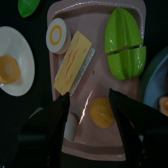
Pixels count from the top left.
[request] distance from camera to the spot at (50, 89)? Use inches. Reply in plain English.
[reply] Seen from the camera, the spot at (50, 89) lies at a depth of 8.5 inches.
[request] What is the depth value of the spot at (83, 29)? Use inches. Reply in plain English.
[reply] The range from the camera to the spot at (83, 29) is 6.7 inches.
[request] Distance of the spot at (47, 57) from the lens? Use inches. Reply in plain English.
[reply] The spot at (47, 57) sits 8.1 inches from the camera.
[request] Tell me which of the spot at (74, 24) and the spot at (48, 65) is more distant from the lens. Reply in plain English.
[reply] In terms of distance to the camera, between the spot at (74, 24) and the spot at (48, 65) the larger belongs to the spot at (48, 65).
